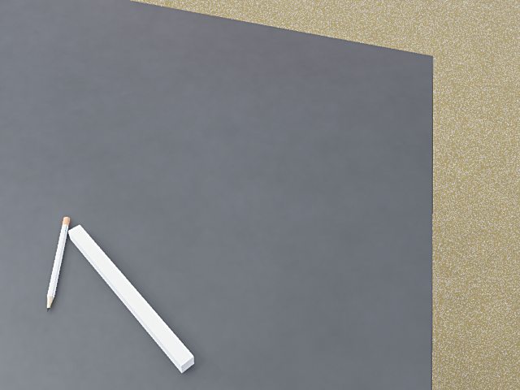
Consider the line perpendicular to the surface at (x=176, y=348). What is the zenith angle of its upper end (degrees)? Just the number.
0
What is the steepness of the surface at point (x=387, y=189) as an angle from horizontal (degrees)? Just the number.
0
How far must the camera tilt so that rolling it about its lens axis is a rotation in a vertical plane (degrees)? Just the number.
46
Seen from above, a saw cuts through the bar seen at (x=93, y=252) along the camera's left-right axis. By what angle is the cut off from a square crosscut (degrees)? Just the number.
47
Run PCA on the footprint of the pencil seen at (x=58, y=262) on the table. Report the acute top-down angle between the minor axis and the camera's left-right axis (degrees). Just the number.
11
